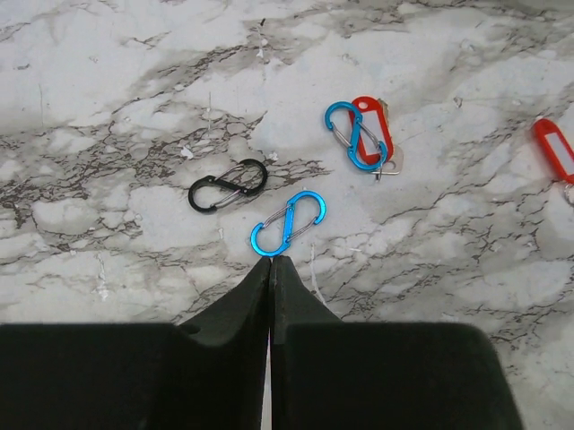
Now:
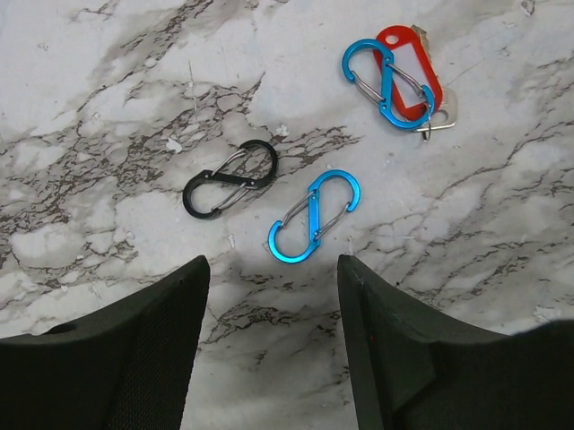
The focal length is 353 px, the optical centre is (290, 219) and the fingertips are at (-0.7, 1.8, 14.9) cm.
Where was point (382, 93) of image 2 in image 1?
[351, 142]
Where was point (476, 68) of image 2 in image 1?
[419, 136]
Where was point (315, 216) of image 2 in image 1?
[289, 223]
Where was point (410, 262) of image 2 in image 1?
[355, 269]
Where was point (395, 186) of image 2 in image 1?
[351, 211]
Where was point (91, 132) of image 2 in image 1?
[120, 131]
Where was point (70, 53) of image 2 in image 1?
[115, 68]
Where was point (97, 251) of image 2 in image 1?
[107, 225]
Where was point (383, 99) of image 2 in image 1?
[351, 146]
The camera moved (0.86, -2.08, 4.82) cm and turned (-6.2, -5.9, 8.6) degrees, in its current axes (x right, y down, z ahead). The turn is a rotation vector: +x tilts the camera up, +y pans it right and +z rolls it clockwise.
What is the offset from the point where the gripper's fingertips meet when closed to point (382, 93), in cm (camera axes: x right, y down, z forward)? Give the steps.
Match in image 1: (351, 142)
Lens distortion: small
Without the rotation = (351, 142) rotated by (6.2, 5.9, -8.6) degrees = (376, 87)
Parallax in x = 376 - 382 = -6 px, too small to triangulate
Depth by eye: about 16.3 cm
Right of the camera = (x - centre x) * depth / focal length = (382 - 290) * 16.3 / 353 = 4.2 cm
Down from the camera = (y - centre y) * depth / focal length = (93 - 219) * 16.3 / 353 = -5.8 cm
From the fingertips = (right, down, depth) - fingertips = (4.2, -5.8, 16.3) - (-0.7, 1.8, 14.9) = (4.9, -7.6, 1.4) cm
Would the fingertips close on that exact spot? no
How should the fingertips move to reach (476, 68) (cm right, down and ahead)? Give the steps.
Match in image 1: (419, 136)
Lens distortion: small
Without the rotation = (419, 136) rotated by (6.2, 5.9, -8.6) degrees = (449, 67)
Parallax in x = 449 - 476 = -27 px
Pixels from centre = 449 - 290 = 159 px
Depth = (focal length * move right - pixels from centre * move ahead) / parallax = (353 * 0.86 - 159 * 4.82) / (-27) = (303.58 - 766.38) / (-27) = -462.8 / (-27) = 17.1 cm
Right of the camera: about 9.2 cm
Down from the camera: about -7.4 cm
From the fingertips = (right, down, depth) - fingertips = (9.2, -7.4, 17.1) - (-0.7, 1.8, 14.9) = (9.9, -9.2, 2.2) cm
Would the fingertips close on that exact spot? no
